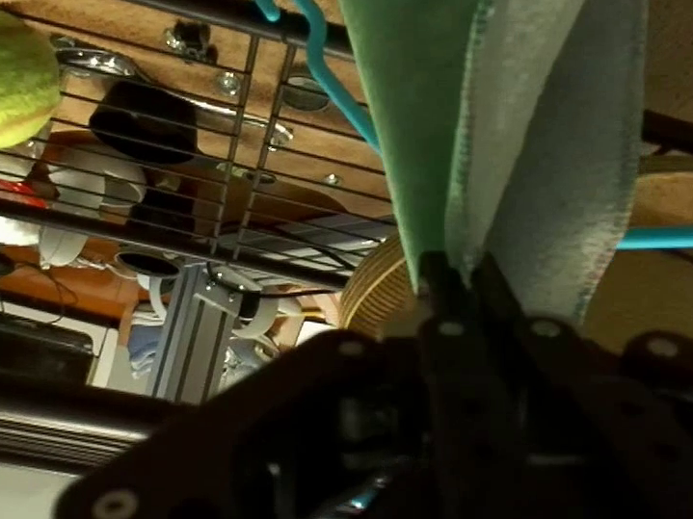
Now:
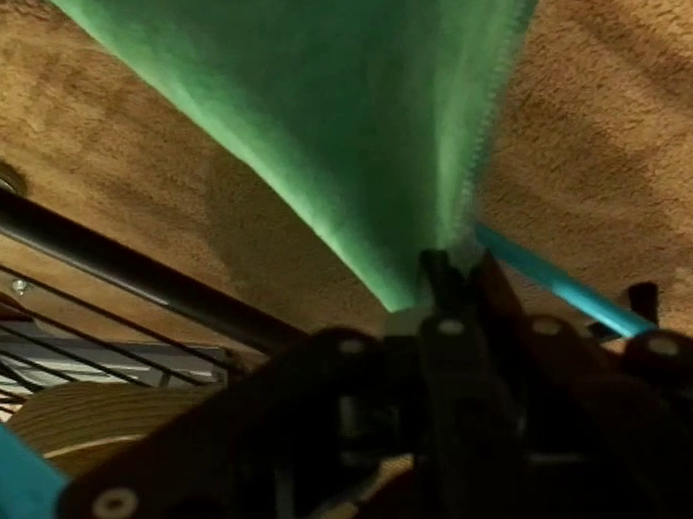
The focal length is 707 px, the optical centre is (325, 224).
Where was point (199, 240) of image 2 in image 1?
hidden
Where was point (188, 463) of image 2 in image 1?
on the gripper
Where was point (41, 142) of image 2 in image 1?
hidden
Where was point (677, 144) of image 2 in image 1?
out of view
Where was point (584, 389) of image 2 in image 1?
on the gripper
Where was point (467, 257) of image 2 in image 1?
on the gripper
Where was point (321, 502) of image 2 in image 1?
on the gripper
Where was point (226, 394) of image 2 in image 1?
on the gripper
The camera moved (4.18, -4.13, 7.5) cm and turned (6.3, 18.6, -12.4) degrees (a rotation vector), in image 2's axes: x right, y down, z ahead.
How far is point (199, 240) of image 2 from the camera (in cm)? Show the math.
In image 1: hidden, so can't triangulate
Depth by eye ≈ 48.9 cm
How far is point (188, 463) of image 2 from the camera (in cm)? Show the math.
In image 1: it moves with the camera, so can't triangulate
Depth by eye ≈ 9.2 cm
